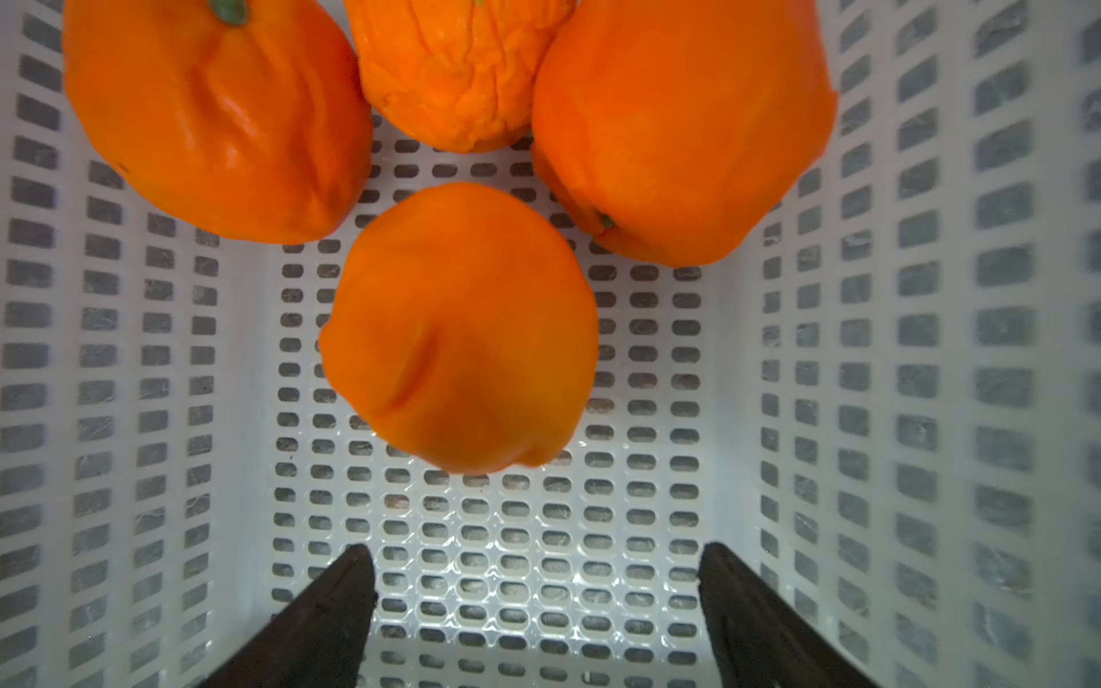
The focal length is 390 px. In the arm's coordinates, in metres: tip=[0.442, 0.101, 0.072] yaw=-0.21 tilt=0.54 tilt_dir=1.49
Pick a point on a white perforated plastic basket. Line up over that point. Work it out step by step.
White perforated plastic basket: at (953, 356)
Spot straight below the gripper: (553, 490)
Gap right in the picture ~ 0.085 m
Gap up in the picture ~ 0.048 m
Picture right, in the arm's axes = (cos(yaw), sin(yaw)) = (cos(-0.21), sin(-0.21)) = (0.978, -0.208)
Picture up, in the arm's axes = (-sin(yaw), cos(yaw)) = (0.208, 0.978)
Move = gap right * picture right + gap up * picture up = 0.085 * (0.978, -0.208) + 0.048 * (0.208, 0.978) = (0.093, 0.029) m
Goal = tip + move = (0.442, 0.101) + (0.093, 0.029) = (0.535, 0.130) m
Length of the move = sqrt(0.093**2 + 0.029**2) = 0.097 m
Already lined up (within 0.02 m)? 0.097 >= 0.02, so no
